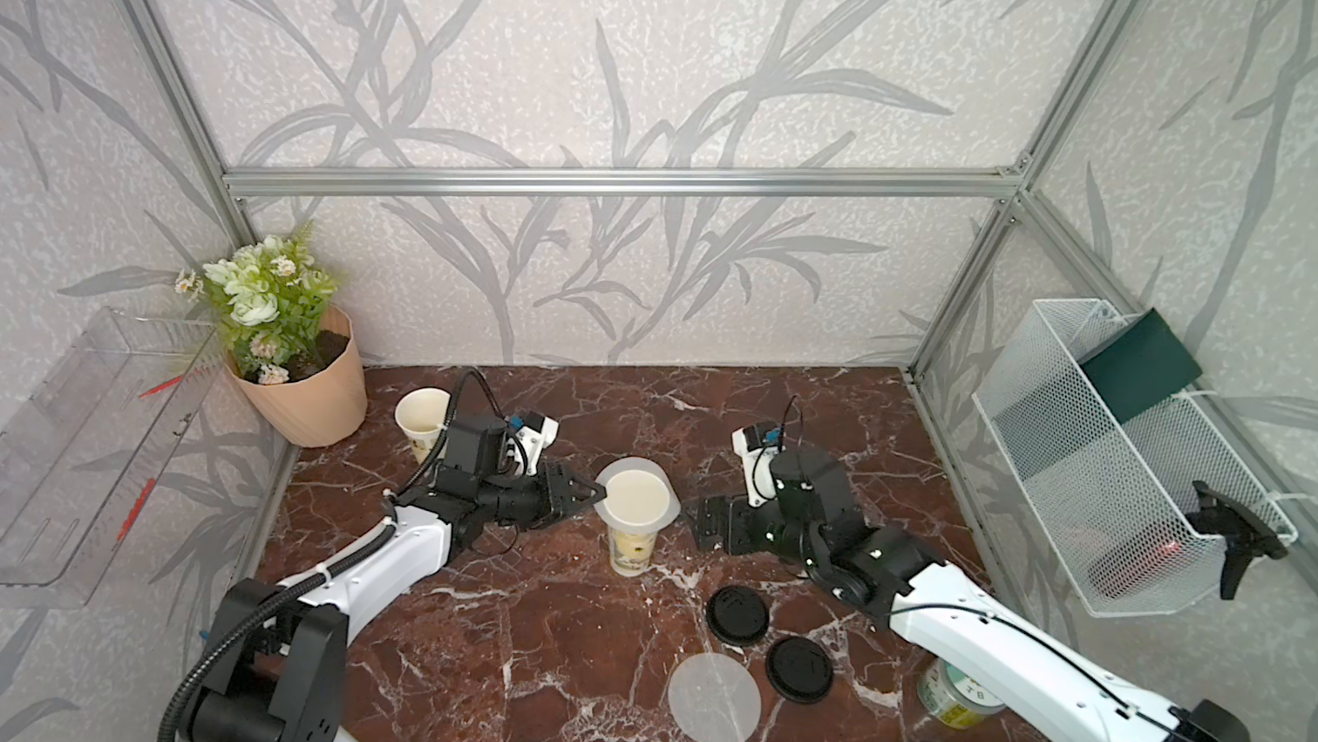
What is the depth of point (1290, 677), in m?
0.621
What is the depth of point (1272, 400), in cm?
63.7
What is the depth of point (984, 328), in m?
1.093
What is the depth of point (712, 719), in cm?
83.5
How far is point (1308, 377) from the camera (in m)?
0.607
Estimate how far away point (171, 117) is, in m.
0.860
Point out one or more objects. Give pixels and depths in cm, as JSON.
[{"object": "right round leak-proof paper", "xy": [714, 699], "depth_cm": 84.7}, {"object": "potted white flower plant", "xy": [292, 350], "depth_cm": 103.8}, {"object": "dark green card", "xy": [1140, 367], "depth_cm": 73.0}]
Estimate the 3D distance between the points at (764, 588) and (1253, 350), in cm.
60.1
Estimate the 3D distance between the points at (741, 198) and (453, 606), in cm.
76.2
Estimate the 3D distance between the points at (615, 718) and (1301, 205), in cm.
90.2
